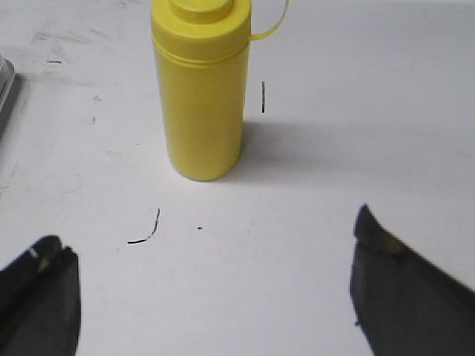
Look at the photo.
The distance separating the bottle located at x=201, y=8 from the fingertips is 7.3 inches.
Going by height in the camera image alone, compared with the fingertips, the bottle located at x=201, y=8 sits higher.
